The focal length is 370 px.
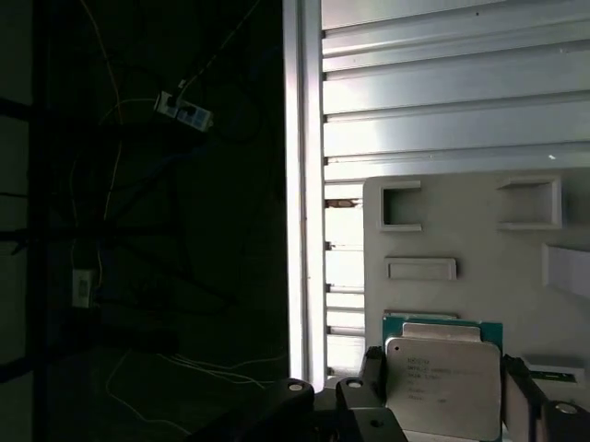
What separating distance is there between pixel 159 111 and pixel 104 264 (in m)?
0.583

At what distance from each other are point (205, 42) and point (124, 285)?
0.879 metres

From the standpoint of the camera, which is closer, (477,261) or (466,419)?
(466,419)

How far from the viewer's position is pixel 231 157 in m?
1.176

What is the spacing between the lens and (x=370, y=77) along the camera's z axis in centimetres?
32.3

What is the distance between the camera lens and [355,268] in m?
0.332

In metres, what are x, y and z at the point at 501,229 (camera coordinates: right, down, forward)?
(0.167, 0.001, 0.290)

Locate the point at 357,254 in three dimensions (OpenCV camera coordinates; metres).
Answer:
(0.058, 0.024, 0.331)

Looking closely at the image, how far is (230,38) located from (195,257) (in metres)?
0.722

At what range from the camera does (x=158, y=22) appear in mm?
1244

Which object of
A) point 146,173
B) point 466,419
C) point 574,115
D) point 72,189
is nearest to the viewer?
point 466,419

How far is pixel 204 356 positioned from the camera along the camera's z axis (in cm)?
120.7

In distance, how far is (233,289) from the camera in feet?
3.859

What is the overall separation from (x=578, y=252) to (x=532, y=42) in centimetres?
17.2

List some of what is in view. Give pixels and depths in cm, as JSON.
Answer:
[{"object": "cpu", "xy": [442, 386], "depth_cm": 13.4}]

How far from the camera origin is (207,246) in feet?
3.945

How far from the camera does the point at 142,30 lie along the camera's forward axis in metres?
1.263

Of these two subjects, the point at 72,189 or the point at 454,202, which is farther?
the point at 72,189
